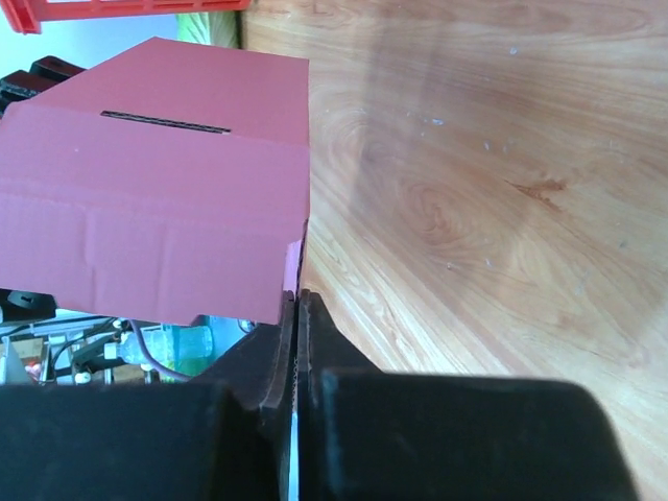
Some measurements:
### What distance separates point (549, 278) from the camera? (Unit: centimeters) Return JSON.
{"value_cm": 18.7}

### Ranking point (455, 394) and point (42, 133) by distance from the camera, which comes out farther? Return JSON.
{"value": "point (42, 133)"}

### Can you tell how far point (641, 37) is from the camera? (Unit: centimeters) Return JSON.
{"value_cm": 14.8}

